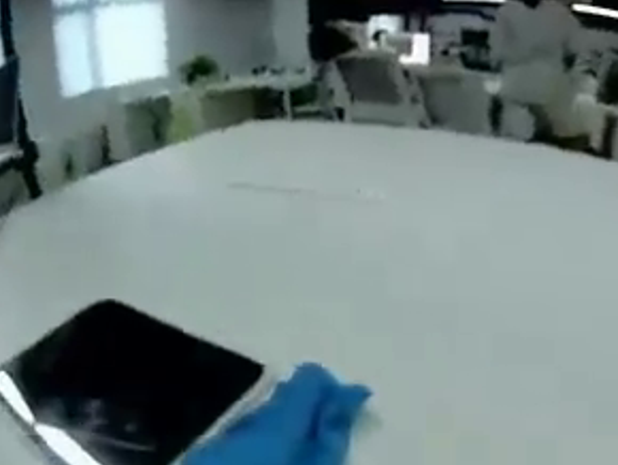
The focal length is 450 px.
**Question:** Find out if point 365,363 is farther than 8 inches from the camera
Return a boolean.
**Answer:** True

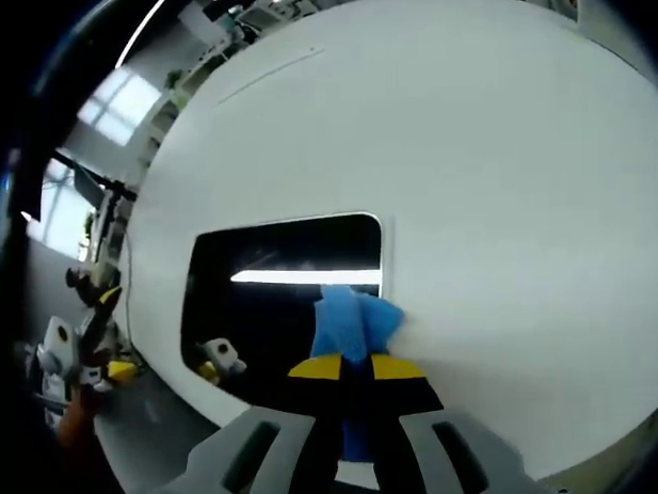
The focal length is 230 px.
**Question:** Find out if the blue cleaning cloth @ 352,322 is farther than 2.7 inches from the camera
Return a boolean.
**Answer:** True

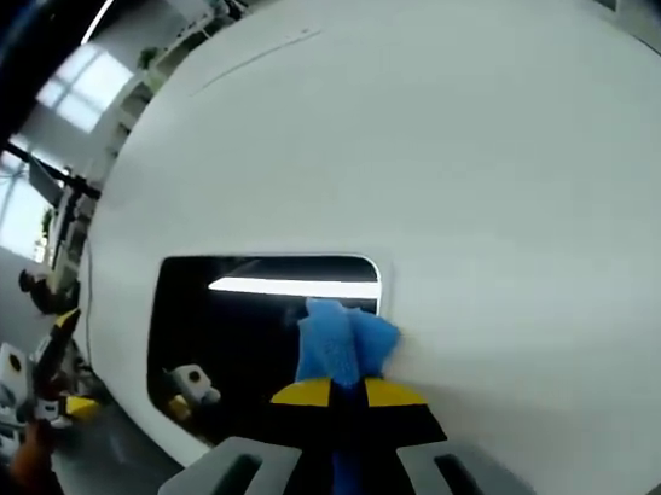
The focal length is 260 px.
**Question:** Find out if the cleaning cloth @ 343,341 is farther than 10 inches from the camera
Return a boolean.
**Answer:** False

